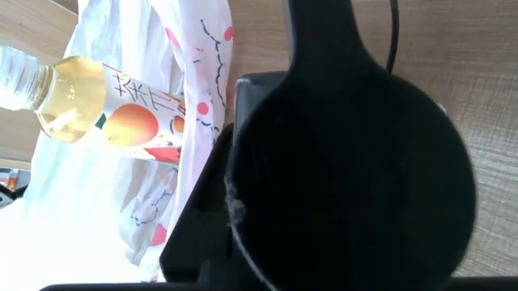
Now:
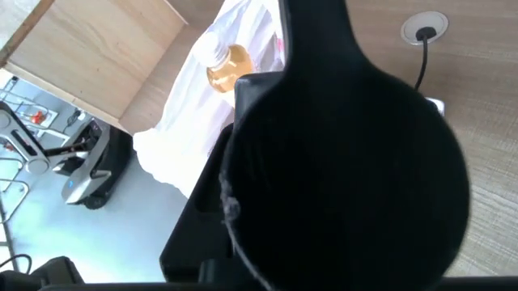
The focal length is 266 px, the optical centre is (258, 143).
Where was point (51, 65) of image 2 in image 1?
out of view
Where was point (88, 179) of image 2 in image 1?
hidden
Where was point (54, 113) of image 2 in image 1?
hidden
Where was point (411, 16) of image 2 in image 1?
out of view
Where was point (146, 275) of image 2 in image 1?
out of view
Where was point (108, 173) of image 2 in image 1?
hidden
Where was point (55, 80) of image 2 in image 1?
out of view
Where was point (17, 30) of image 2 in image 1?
out of view
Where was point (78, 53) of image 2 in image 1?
out of view
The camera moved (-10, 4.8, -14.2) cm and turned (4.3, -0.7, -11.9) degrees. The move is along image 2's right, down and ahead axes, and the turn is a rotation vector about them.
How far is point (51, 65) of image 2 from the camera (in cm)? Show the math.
Same point in image 1: out of view, so can't triangulate
Depth: about 56.0 cm
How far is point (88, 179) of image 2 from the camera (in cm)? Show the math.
Same point in image 1: hidden, so can't triangulate
Depth: about 158.9 cm
